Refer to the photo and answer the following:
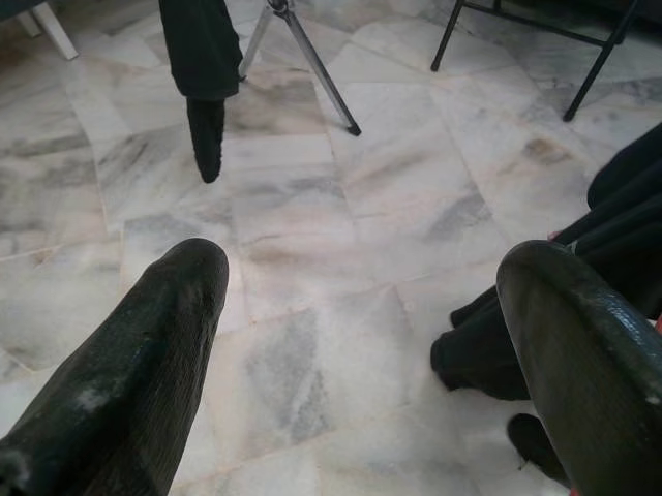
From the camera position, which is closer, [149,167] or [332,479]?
[332,479]

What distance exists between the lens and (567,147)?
3.519 feet

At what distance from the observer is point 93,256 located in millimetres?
963

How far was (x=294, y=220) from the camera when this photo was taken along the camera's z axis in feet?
3.23

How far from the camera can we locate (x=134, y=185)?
1.08m

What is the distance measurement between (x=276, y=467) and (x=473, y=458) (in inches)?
13.31

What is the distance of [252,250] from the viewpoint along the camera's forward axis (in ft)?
3.11

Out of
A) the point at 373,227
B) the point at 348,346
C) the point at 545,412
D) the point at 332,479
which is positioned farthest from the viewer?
the point at 373,227

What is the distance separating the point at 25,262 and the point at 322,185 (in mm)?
718

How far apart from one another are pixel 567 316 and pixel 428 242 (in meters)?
0.89

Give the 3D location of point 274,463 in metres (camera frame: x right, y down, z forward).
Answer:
(-0.101, 0.369, 0.723)

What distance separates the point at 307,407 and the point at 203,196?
0.57m

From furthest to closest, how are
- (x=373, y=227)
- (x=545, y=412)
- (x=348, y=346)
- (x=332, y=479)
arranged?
1. (x=373, y=227)
2. (x=348, y=346)
3. (x=332, y=479)
4. (x=545, y=412)

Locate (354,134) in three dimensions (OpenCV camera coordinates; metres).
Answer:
(0.058, -0.312, 1.125)

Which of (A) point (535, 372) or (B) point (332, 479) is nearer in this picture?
(A) point (535, 372)

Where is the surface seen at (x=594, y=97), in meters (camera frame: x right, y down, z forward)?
(0.729, -0.428, 1.162)

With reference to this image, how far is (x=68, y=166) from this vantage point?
1.13 metres

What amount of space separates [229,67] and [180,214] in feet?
1.48

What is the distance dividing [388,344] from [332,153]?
52.7 cm

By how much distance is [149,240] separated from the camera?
38.53 inches

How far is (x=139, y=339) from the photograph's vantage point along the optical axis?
62 millimetres

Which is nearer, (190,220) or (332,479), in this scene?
(332,479)

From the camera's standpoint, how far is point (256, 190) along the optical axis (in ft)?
3.41
